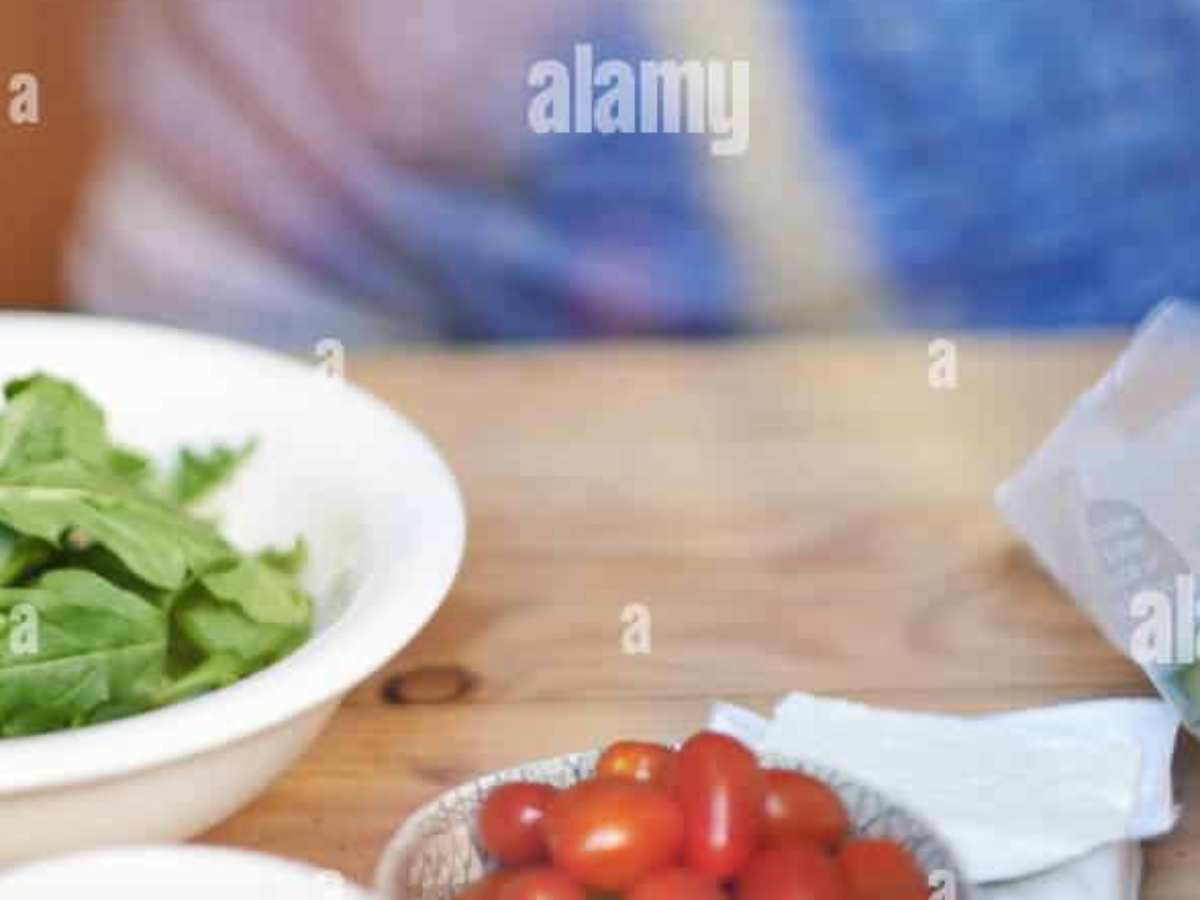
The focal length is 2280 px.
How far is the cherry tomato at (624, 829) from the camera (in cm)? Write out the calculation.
Edges: (545, 838), (684, 837)
True size ≈ 2.7 cm
Apparent size = √((684 − 545)² + (838 − 837)²) = 139 px
Distance = focal length × true size ÷ apparent size = 2280 × 2.7 ÷ 139 = 44.3 cm
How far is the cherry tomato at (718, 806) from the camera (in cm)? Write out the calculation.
Edges: (718, 733), (718, 882)
True size ≈ 2.9 cm
Apparent size = 882 − 733 = 149 px
Distance = focal length × true size ÷ apparent size = 2280 × 2.9 ÷ 149 = 44.4 cm
